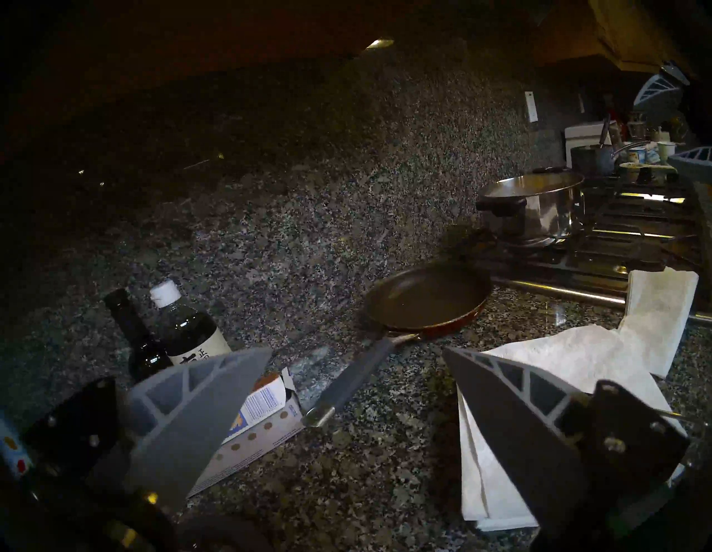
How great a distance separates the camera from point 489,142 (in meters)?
0.740

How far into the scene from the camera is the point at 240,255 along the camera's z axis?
41.9 cm

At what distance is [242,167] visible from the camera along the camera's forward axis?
1.306ft

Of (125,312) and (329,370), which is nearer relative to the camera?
(125,312)

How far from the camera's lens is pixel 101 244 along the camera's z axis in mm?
308

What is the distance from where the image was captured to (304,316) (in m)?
0.499

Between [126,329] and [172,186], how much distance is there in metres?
0.200

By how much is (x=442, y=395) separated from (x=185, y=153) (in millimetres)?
464

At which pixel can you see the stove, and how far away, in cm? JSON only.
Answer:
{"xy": [616, 247], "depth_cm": 39.9}

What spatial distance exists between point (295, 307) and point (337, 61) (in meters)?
0.460

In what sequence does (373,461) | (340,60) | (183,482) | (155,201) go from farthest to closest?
(340,60)
(155,201)
(373,461)
(183,482)

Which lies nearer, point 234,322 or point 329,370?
point 329,370

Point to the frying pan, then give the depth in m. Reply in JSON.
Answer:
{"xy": [424, 299], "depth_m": 0.465}

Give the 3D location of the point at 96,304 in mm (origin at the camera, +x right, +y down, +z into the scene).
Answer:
(-356, 37, 314)

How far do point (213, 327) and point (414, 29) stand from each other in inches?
28.99

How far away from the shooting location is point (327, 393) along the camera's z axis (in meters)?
0.262

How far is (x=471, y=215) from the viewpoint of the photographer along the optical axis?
734 millimetres

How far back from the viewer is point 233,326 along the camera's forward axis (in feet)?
1.407

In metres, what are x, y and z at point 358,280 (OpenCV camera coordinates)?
(0.009, 0.007, 0.554)
